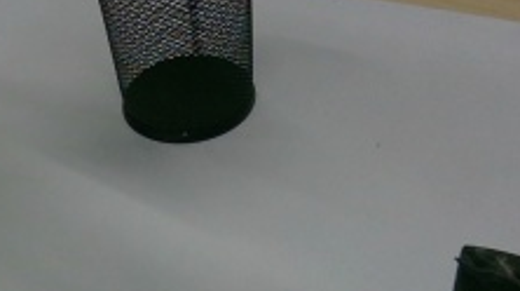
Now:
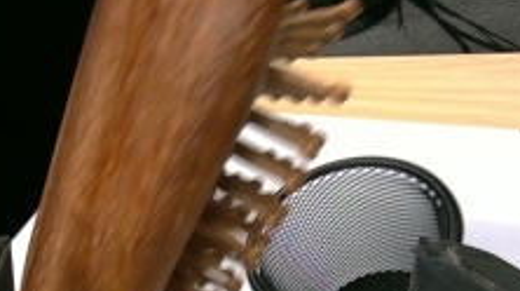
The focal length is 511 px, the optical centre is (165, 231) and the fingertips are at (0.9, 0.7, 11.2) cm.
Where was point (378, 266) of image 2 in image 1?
[191, 50]
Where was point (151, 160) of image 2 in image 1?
out of view
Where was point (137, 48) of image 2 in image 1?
out of view
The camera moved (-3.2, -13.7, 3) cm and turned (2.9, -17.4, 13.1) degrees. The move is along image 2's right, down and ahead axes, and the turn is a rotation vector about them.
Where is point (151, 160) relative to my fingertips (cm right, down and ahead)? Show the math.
Same point in image 1: out of view, so can't triangulate
Depth ≈ 9.5 cm
Right of the camera = (x - centre x) * depth / focal length = (151 - 165) * 9.5 / 511 = -0.3 cm
Down from the camera = (y - centre y) * depth / focal length = (160 - 231) * 9.5 / 511 = -1.3 cm
From the fingertips = (right, down, depth) - fingertips = (-0.3, -1.3, 9.5) - (0.9, 0.7, 11.2) = (-1.2, -2.0, -1.7) cm
Would closing now pinch that exact spot? no
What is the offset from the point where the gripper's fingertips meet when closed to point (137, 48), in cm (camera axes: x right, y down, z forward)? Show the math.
Same point in image 1: out of view, so can't triangulate
Depth ≈ 9.6 cm
Right of the camera = (x - centre x) * depth / focal length = (137 - 165) * 9.6 / 511 = -0.5 cm
Down from the camera = (y - centre y) * depth / focal length = (48 - 231) * 9.6 / 511 = -3.4 cm
From the fingertips = (right, down, depth) - fingertips = (-0.5, -3.4, 9.6) - (0.9, 0.7, 11.2) = (-1.4, -4.1, -1.6) cm
Would closing now pinch that exact spot? no
